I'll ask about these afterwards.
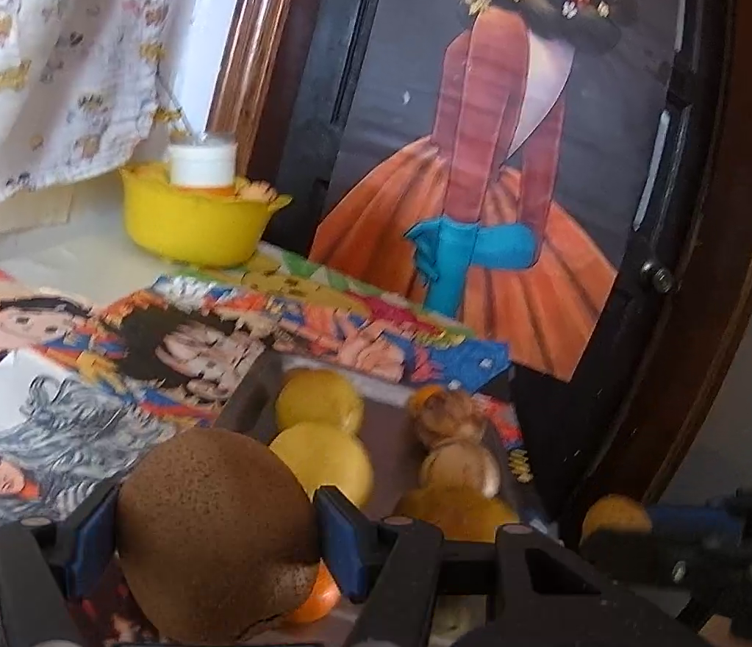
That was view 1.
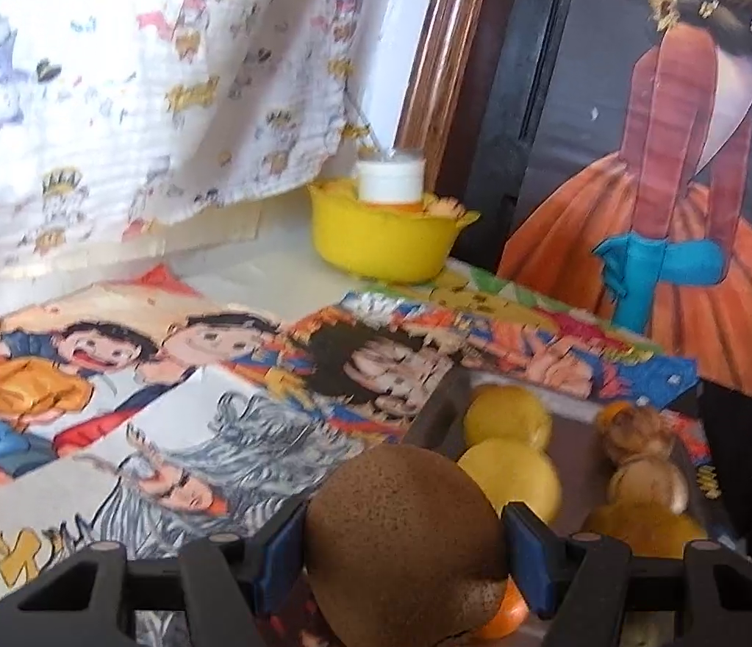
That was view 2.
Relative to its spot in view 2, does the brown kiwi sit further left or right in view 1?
left
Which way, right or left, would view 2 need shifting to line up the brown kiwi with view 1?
left
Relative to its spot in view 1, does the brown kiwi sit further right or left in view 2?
right
